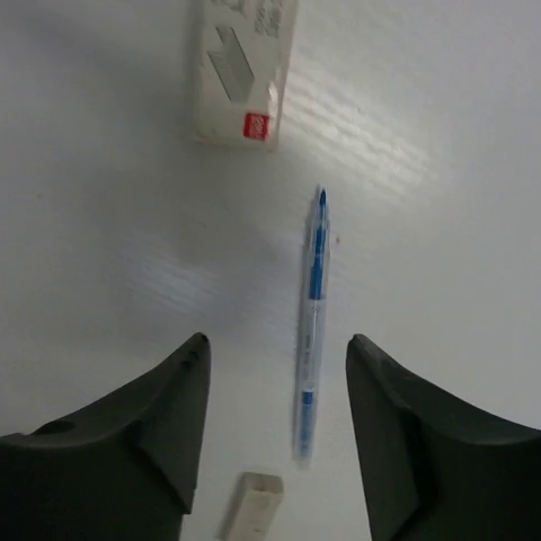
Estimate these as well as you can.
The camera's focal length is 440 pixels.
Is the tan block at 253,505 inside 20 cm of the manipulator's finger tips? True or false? True
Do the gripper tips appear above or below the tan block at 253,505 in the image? Above
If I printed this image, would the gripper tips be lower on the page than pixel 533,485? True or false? False
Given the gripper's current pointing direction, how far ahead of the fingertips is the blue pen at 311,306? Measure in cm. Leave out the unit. 4
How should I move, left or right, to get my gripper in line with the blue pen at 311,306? right
